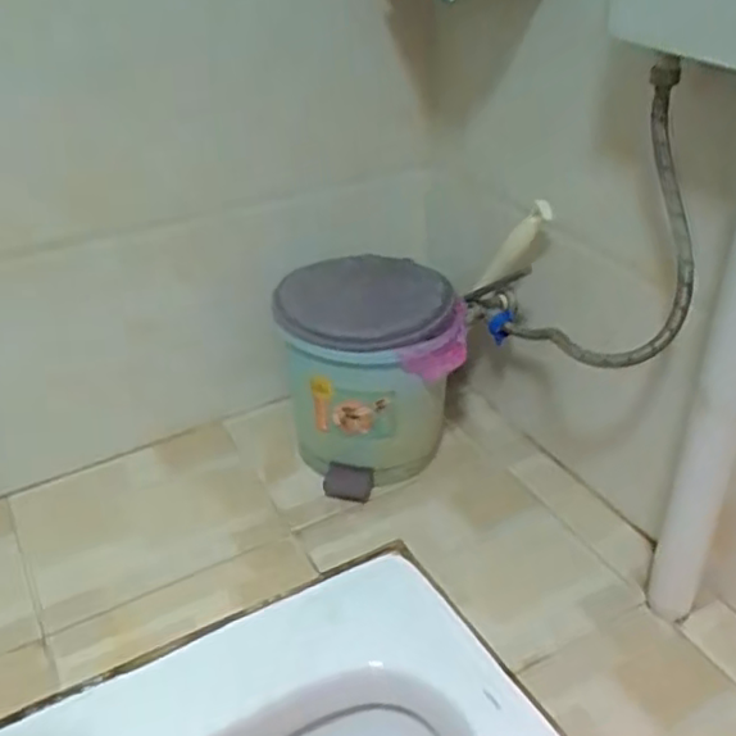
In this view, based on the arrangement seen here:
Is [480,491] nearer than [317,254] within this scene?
Yes

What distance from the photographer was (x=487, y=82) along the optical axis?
1022mm

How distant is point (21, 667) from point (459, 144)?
2.874 ft

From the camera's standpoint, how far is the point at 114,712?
2.538ft

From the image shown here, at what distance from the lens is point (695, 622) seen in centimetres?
87.0

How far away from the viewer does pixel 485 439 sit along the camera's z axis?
1.122m

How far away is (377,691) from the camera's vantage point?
0.816 m

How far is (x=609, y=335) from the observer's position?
3.211 feet

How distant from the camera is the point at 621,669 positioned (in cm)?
80.9

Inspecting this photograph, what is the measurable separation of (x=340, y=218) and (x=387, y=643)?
1.969 ft

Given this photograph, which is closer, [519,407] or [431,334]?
[431,334]

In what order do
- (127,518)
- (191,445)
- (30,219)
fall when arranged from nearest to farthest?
1. (30,219)
2. (127,518)
3. (191,445)

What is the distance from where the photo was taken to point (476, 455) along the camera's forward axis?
1.085 meters

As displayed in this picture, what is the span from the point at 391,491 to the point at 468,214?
0.444 m

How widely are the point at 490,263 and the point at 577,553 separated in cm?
37.6

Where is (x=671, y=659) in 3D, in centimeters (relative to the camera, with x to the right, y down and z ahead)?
(31.7, 30.5, 81.5)

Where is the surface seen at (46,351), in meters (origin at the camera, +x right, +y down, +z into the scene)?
(-0.407, -0.020, 0.987)

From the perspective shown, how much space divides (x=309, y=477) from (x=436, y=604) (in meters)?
0.249

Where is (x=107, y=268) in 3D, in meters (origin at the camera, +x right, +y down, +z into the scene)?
(-0.323, -0.123, 0.963)

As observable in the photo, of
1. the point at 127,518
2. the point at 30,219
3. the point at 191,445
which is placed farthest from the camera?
the point at 191,445

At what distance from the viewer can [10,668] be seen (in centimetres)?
81.6

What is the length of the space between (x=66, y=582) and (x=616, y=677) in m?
0.620

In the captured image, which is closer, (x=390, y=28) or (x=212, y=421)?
(x=390, y=28)
